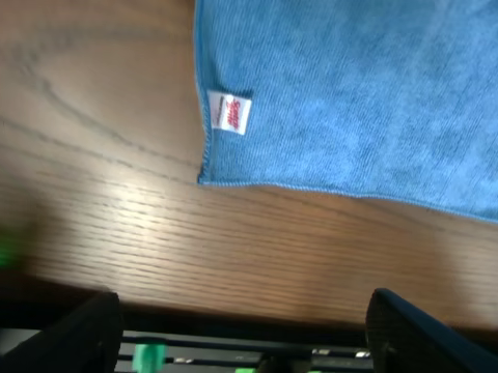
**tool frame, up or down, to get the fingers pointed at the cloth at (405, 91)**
up

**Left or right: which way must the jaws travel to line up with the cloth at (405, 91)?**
right

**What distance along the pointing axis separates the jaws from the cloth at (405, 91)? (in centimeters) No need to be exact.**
14 centimeters

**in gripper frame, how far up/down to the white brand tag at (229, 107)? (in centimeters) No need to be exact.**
up by 3 centimeters

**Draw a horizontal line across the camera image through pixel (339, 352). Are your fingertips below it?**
no

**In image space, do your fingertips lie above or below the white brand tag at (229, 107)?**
below

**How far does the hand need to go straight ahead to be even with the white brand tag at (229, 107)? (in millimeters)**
125 millimeters

